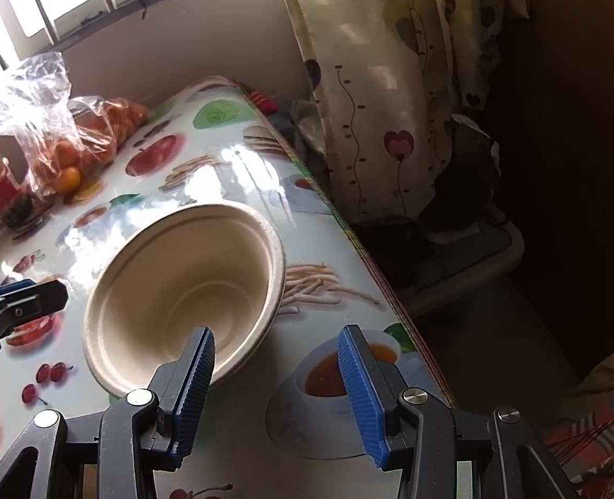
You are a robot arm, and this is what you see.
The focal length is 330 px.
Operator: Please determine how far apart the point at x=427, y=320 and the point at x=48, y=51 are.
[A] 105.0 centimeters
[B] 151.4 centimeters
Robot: [A] 105.0 centimeters
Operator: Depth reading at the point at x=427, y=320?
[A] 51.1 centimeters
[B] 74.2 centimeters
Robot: [B] 74.2 centimeters
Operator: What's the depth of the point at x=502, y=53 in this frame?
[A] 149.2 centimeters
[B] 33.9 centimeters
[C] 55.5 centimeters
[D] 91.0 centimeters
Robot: [C] 55.5 centimeters
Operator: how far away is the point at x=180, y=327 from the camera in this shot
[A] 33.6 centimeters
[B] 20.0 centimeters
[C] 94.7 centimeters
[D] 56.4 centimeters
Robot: [B] 20.0 centimeters
